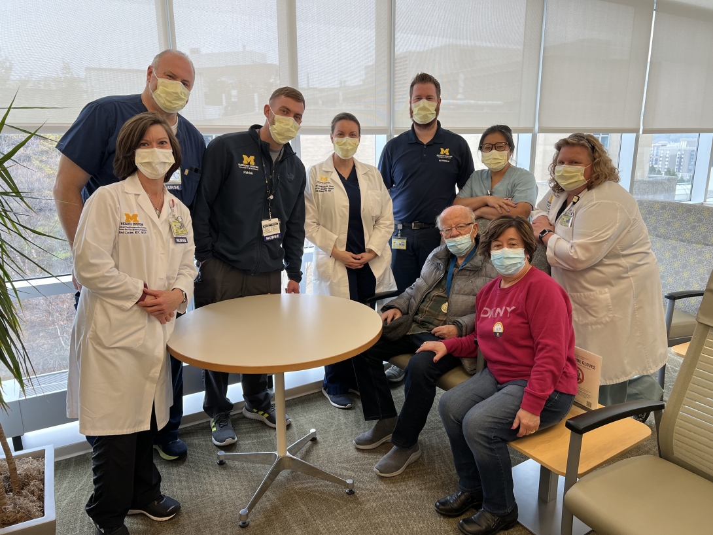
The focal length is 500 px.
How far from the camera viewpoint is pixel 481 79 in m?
4.08

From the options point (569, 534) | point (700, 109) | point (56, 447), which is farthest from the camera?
point (700, 109)

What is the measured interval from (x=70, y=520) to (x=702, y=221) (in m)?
3.90

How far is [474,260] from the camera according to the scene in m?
2.44

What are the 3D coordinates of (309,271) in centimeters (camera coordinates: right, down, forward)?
(-35, 3, 368)

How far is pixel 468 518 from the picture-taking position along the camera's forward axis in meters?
2.05

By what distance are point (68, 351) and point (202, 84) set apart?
174 cm

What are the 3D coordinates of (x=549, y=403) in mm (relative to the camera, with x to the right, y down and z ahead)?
(748, 528, 1925)

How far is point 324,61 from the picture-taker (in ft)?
10.7

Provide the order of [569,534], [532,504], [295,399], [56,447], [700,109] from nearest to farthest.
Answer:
[569,534], [532,504], [56,447], [295,399], [700,109]

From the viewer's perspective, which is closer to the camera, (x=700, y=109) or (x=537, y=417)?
(x=537, y=417)

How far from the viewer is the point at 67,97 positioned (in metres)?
2.52

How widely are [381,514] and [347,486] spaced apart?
0.68 ft

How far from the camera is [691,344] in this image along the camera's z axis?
1.71 m

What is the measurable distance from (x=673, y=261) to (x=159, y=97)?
3296mm

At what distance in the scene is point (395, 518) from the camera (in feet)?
7.08

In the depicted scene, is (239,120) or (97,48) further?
(239,120)

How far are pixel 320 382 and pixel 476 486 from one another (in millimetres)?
1452

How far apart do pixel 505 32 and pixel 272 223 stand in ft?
9.53

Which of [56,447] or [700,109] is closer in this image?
[56,447]

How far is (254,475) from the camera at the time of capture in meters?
2.47

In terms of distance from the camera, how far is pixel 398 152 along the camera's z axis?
317 centimetres

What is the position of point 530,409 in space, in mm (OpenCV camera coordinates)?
(652, 534, 1866)
